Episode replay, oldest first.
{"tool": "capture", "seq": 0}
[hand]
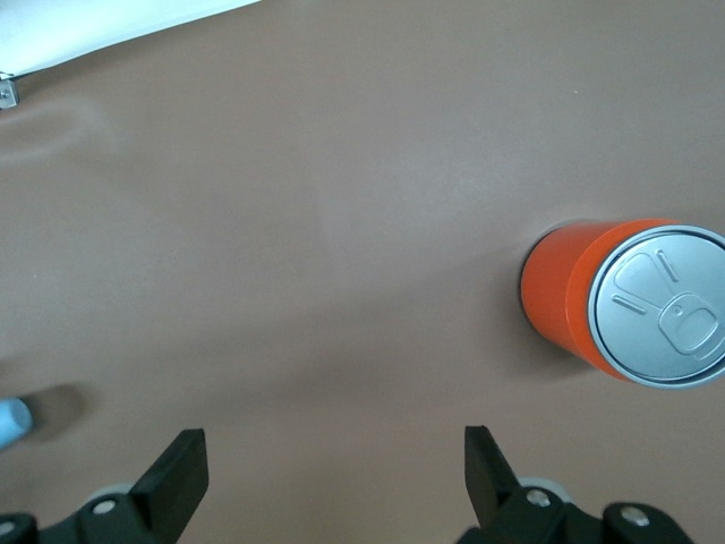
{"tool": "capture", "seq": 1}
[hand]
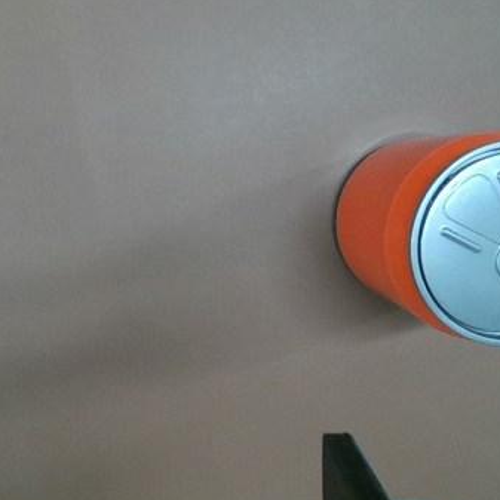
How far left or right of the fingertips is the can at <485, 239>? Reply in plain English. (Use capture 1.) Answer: Should be 244 mm right.
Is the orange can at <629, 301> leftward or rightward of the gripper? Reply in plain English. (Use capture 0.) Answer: I'm going with right.
